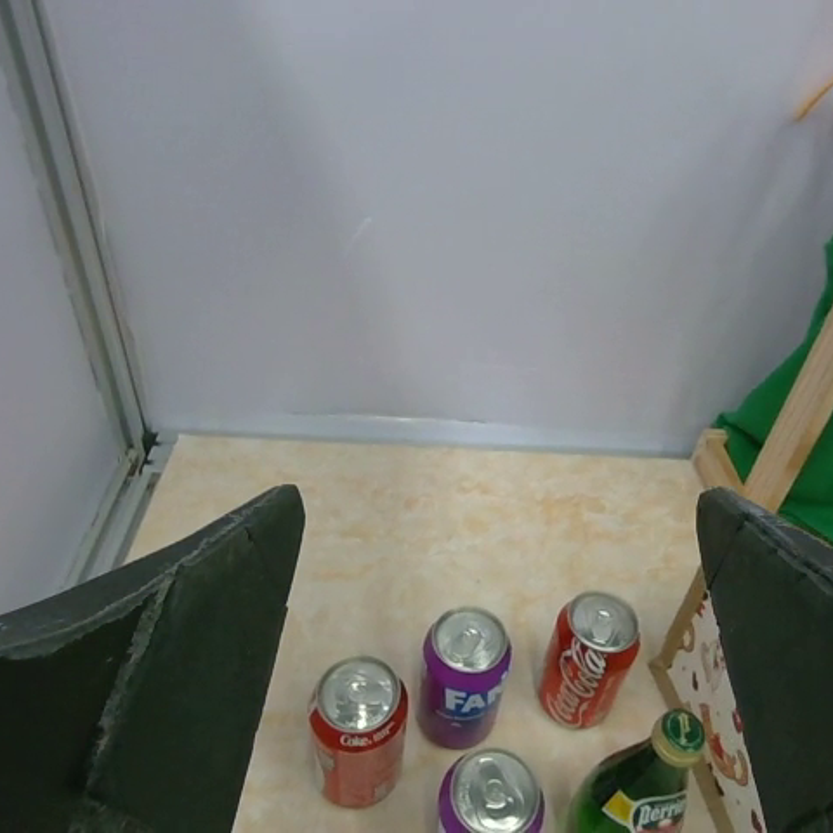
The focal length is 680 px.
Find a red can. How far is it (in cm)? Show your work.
Pixel: (594, 642)
Edge pixels: (551, 641), (624, 678)
Span in pixels = √((624 - 551)² + (678 - 641)²) = 82 px
Real span ≈ 5.9 cm
Depth = focal length · real span / span in pixels = 680 · 5.9 / 82 = 48.9 cm
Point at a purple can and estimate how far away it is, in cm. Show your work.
Pixel: (465, 649)
Edge pixels: (422, 673), (503, 682)
Span in pixels = √((503 - 422)² + (682 - 673)²) = 81 px
Real span ≈ 5.8 cm
Depth = focal length · real span / span in pixels = 680 · 5.8 / 81 = 48.7 cm
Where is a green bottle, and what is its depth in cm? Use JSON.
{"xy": [636, 790], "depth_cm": 39.5}
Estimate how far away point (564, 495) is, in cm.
76.4
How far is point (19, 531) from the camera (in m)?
0.57
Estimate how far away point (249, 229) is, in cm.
65.0
